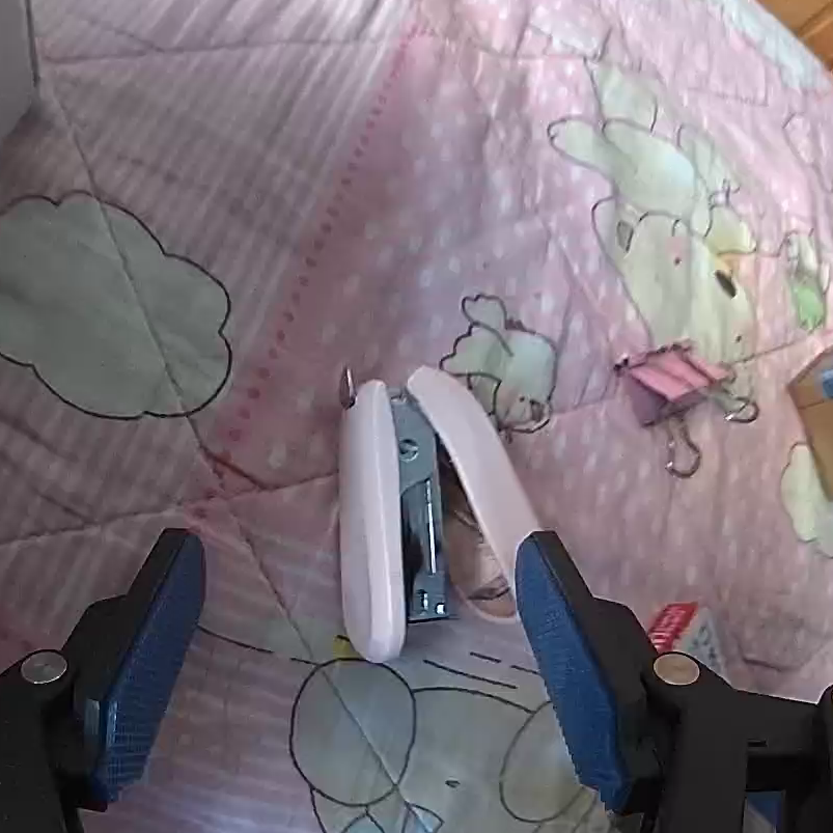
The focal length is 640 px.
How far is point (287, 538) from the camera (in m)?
0.135
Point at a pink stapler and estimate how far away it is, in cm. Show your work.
Pixel: (397, 431)
Edge pixels: (433, 369), (443, 618)
Size in pixels = sqrt((443 - 433)^2 + (618 - 369)^2) = 249 px
True size: about 5.5 cm
Distance from the camera = focal length * true size / size in pixels = 640 * 5.5 / 249 = 14.1 cm
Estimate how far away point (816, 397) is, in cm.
19.5
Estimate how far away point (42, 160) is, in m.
0.137
